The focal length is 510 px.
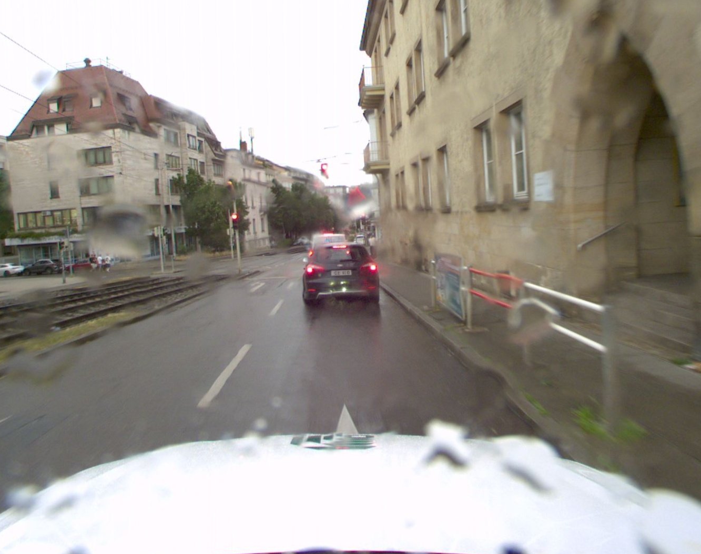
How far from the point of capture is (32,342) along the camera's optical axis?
8047 millimetres

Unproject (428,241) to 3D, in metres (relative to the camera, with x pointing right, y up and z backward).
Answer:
(2.64, 1.27, -17.75)

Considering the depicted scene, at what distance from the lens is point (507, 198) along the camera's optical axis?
10054 mm

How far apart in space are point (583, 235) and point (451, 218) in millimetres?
6649

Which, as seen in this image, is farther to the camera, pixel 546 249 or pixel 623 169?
pixel 546 249

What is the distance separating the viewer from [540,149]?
8.18 m

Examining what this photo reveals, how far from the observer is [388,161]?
2634cm

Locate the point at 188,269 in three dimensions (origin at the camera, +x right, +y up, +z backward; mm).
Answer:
(-11629, 614, -35762)

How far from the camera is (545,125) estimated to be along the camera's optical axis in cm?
791

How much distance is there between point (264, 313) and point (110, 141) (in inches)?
2000

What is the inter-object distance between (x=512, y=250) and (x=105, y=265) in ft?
144

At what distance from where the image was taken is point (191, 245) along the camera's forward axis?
60006mm

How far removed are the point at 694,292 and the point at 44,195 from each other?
62.9 meters

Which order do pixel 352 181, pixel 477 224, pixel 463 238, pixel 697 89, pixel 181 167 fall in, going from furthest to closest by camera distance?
pixel 181 167, pixel 352 181, pixel 463 238, pixel 477 224, pixel 697 89

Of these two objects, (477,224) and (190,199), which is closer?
(477,224)

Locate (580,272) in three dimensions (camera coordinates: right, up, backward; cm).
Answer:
(331, 8, -763)

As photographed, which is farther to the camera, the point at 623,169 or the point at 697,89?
the point at 623,169

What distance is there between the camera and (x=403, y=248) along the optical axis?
24.4 metres

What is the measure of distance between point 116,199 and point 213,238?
47.3 feet

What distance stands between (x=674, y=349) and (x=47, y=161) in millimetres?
63008

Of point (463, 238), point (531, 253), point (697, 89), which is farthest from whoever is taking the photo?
point (463, 238)

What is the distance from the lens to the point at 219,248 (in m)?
67.4

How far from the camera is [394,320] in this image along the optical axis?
928 cm
